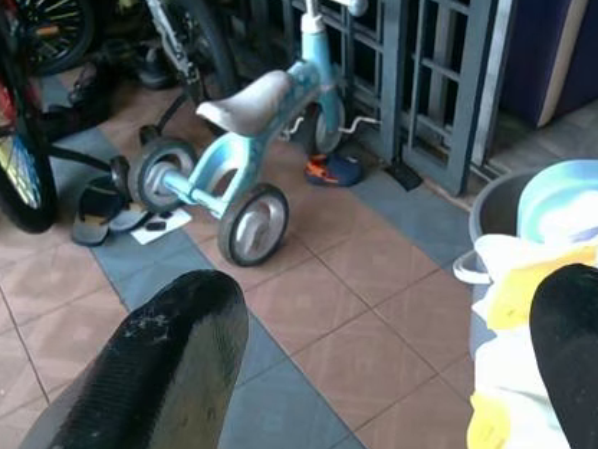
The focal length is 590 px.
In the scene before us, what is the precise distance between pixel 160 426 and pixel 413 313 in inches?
41.54

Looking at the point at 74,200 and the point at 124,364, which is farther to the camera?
the point at 74,200

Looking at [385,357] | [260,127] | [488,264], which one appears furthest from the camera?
[260,127]

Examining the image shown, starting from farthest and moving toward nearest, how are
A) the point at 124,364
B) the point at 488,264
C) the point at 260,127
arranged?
the point at 260,127, the point at 488,264, the point at 124,364

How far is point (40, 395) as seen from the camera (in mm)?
1028

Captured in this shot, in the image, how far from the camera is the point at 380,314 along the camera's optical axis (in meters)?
1.087

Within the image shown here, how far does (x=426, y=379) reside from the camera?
981mm

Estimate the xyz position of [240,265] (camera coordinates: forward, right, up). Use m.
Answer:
(1.171, -0.113, -0.082)

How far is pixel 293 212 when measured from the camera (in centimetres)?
131.1

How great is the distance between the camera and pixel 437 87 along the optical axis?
4.172 feet

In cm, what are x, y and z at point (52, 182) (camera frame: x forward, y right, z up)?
(139.0, -55.4, 9.3)

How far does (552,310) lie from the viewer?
9.1 cm

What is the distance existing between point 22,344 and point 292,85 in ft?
2.413

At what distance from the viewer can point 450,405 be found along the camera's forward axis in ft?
3.087

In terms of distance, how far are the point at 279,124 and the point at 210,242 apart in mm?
292

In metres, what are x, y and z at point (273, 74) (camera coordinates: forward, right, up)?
(1.267, -0.050, 0.314)

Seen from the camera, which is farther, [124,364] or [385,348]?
[385,348]

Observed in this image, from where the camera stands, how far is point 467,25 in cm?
110.8

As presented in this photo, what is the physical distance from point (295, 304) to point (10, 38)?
2.901 feet

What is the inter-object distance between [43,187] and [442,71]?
893 mm

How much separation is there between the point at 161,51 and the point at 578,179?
61.70 inches

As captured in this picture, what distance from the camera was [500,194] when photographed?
0.897 metres

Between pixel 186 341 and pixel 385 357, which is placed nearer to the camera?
pixel 186 341
